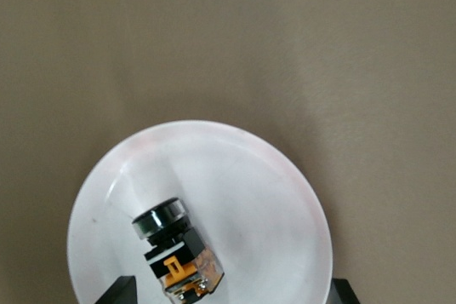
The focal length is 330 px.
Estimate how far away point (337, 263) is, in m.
0.233
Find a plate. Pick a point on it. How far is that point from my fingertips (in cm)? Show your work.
Where the fingertips would meet: pixel (236, 286), depth ~ 16.4 cm
Plate: pixel (251, 203), depth ~ 23.1 cm
Ahead = object depth - fingertip depth = 23.1 - 16.4 = 6.7 cm
Right of the fingertips ~ 0.6 cm
Down from the fingertips ~ -3.4 cm
Total distance = sqrt(ahead**2 + right**2 + down**2) = sqrt(6.7**2 + 0.6**2 + (-3.4)**2) = 7.5 cm
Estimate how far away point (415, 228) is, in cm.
22.5
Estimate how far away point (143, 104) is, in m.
0.240
